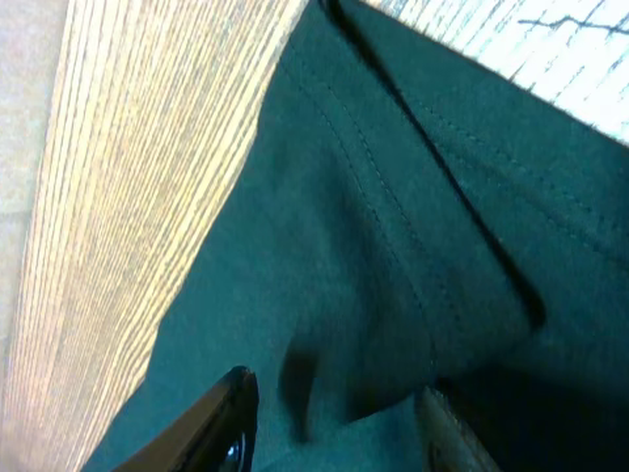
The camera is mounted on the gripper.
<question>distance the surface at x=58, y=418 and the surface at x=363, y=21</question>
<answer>348 millimetres.</answer>
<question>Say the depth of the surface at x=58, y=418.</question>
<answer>320 millimetres.</answer>
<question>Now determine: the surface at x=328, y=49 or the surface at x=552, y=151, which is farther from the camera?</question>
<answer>The surface at x=328, y=49.</answer>
